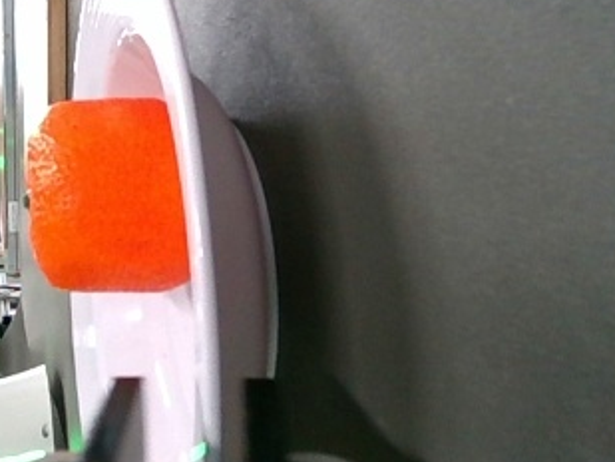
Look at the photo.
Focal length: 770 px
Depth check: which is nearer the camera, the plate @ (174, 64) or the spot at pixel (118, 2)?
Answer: the plate @ (174, 64)
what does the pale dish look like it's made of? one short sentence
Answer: It looks like glossy ceramic or plastic.
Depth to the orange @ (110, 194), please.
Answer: 0.207 metres
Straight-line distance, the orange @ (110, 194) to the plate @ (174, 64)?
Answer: 0.065 metres
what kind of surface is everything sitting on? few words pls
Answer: plain dark grey surface
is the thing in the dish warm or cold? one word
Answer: Unknown
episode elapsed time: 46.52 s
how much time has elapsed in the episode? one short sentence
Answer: The elapsed time is 46.52 s.
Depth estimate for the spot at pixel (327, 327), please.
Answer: 0.180 metres
